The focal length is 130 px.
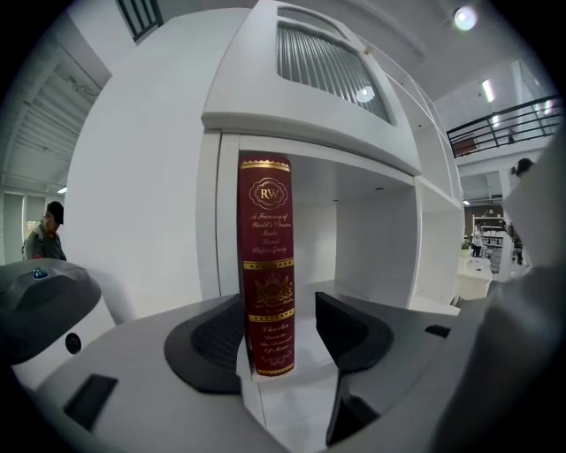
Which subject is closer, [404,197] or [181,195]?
[404,197]

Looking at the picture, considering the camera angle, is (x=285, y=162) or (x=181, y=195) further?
(x=181, y=195)

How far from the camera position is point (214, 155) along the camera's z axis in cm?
9.1

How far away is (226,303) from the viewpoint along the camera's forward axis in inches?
2.98

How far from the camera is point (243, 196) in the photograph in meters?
0.097

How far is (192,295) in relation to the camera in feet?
1.068

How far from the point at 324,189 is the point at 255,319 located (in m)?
0.218

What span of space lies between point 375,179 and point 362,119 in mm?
80

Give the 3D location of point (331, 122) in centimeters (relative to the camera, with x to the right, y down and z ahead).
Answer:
(4.4, -9.7, 10.0)

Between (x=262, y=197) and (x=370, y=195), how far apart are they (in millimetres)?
248

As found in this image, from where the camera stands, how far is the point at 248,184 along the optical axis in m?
0.097

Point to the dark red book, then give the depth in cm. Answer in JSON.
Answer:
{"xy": [268, 256], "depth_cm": 9.9}

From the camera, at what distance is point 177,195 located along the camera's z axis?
0.314m

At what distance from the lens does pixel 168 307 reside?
1.005ft

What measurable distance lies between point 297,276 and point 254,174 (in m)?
0.337

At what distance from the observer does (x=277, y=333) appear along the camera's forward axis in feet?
0.330

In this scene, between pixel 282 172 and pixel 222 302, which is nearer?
pixel 222 302

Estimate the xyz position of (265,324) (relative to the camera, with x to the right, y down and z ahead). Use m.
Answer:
(-0.015, 0.082, 0.098)
